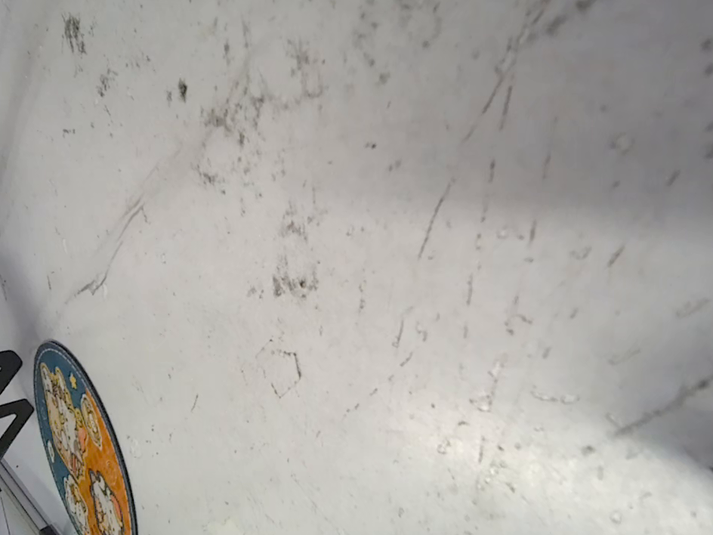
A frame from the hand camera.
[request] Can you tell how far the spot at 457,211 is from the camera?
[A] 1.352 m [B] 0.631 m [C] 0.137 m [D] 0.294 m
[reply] C
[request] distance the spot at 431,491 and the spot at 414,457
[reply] 0.011 m.
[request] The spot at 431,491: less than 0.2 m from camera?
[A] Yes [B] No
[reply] A
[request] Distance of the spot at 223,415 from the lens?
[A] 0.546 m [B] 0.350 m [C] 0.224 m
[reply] C
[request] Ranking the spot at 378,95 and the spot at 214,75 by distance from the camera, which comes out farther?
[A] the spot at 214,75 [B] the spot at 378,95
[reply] A
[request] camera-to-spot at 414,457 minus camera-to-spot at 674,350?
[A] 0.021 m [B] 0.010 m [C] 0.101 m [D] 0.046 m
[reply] D
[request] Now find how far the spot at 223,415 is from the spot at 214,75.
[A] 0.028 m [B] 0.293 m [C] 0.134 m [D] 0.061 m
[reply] C
